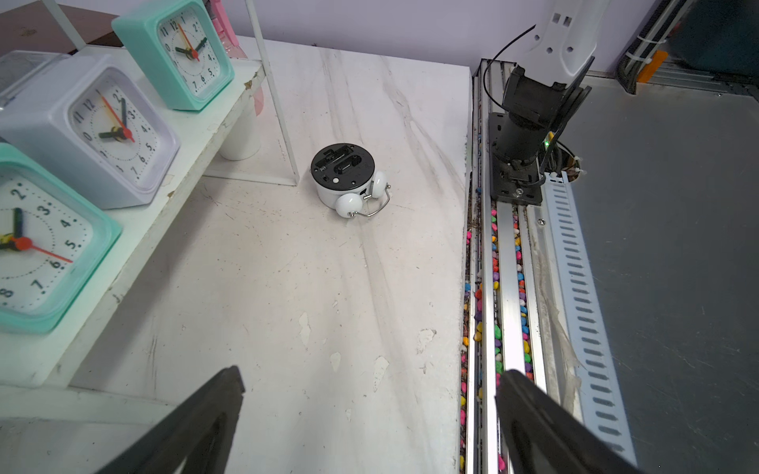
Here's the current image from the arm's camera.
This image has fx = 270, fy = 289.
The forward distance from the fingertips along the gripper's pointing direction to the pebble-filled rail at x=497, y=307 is 0.184 m.
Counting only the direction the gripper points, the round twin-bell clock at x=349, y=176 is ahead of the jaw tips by 0.287 m.
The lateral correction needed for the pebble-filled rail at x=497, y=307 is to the right.
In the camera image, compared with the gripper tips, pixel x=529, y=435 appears lower.
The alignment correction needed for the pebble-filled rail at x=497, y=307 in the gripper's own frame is 0.148 m right and 0.129 m down.
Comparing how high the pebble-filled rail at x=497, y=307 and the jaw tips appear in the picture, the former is higher.
